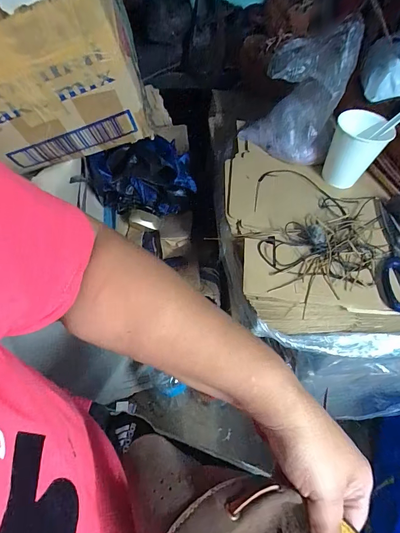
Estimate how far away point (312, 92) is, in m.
0.42
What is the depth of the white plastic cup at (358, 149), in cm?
45.7
